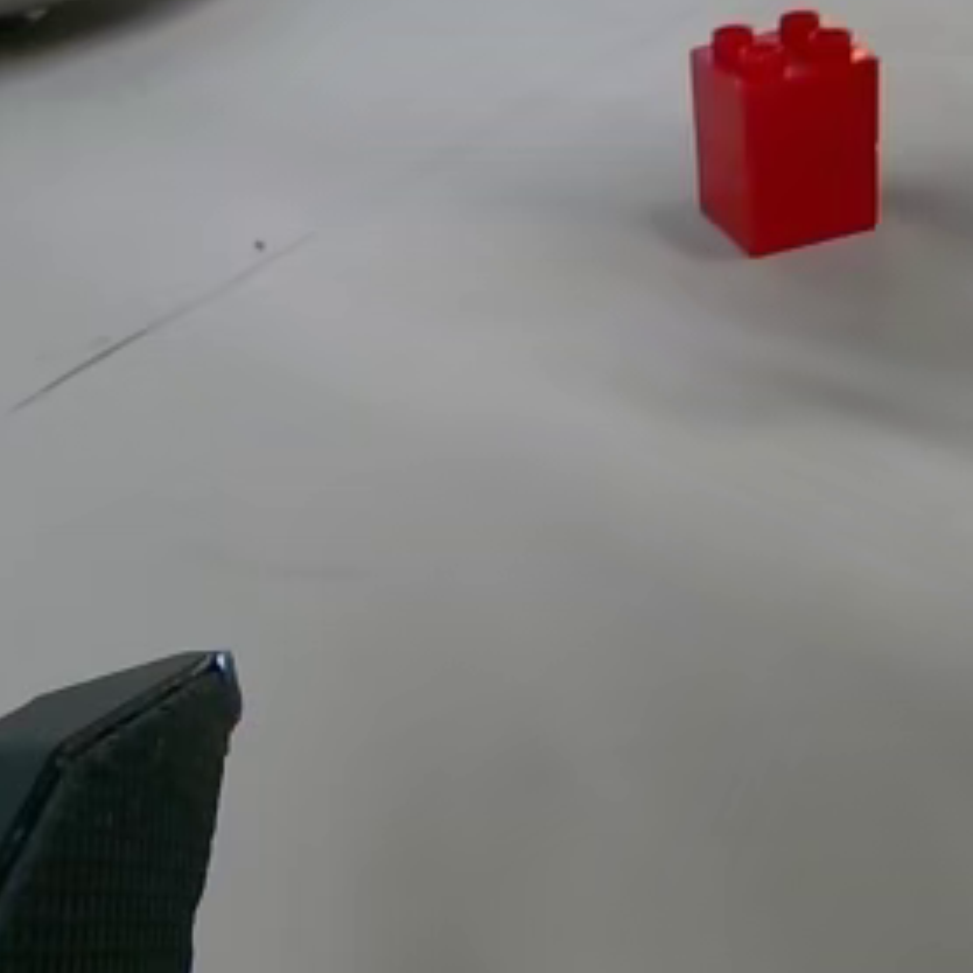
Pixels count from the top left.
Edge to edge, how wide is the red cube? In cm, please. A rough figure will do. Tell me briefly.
Something like 4 centimetres.
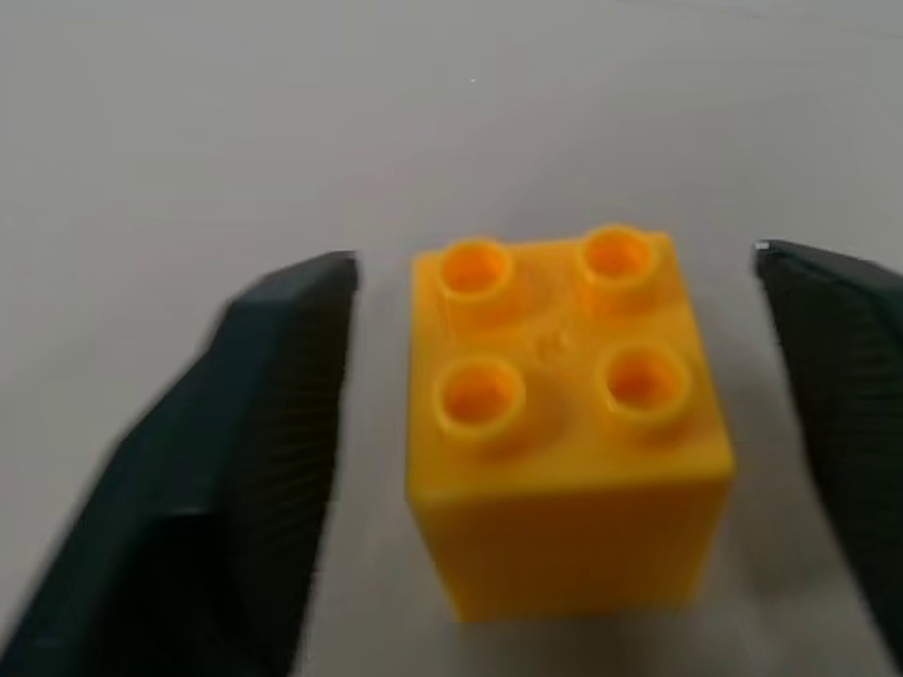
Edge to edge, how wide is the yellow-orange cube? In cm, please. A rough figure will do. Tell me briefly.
Something like 3 centimetres.
